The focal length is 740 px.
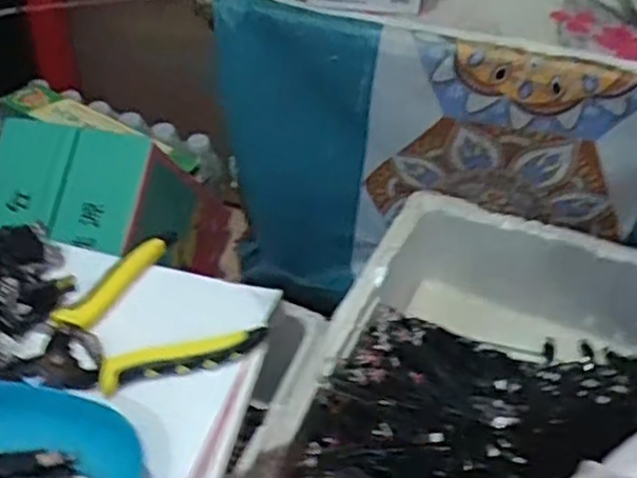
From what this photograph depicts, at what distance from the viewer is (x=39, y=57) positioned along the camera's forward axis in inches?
50.51

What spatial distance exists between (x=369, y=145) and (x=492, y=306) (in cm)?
26.4

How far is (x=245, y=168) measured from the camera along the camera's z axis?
92.0 cm

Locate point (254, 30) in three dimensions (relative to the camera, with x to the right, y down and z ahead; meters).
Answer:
(-0.067, -0.218, 0.767)

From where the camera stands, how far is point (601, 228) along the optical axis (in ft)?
2.895

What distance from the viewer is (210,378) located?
445 millimetres

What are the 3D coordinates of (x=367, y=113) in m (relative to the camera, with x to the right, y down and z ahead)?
(0.056, -0.142, 0.833)

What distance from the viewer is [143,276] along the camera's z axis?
0.516 meters

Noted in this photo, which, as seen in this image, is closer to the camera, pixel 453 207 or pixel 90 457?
pixel 90 457

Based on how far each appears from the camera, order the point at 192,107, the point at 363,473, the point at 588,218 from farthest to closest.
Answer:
the point at 192,107
the point at 588,218
the point at 363,473

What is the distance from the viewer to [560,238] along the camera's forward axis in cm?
84.7

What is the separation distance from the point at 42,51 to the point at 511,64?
2.852 feet

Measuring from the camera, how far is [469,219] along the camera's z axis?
2.875 feet

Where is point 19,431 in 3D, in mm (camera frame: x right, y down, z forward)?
(-163, 104, 399)

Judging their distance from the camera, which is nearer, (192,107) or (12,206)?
(12,206)

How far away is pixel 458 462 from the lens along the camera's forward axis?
2.111 feet

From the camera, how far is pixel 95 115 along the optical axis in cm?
106.8

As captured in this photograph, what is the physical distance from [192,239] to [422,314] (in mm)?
336

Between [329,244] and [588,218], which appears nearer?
[588,218]

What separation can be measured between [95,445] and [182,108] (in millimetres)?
785

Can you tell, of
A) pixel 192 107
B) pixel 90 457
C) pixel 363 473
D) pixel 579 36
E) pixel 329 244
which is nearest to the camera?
pixel 90 457

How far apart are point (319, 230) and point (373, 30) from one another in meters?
0.303

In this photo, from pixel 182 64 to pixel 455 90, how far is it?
422mm
